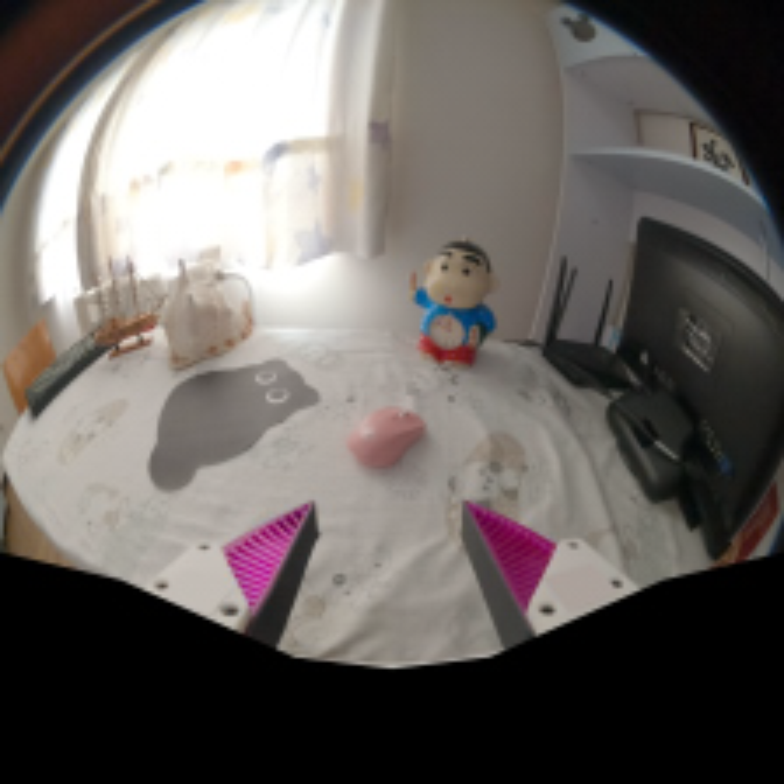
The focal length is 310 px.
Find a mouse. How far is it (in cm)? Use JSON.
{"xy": [386, 435], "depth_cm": 36.1}
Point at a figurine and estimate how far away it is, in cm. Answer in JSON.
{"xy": [456, 323], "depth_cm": 51.3}
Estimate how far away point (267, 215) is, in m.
0.59
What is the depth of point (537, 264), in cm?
75.2
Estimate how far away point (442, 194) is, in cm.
68.0
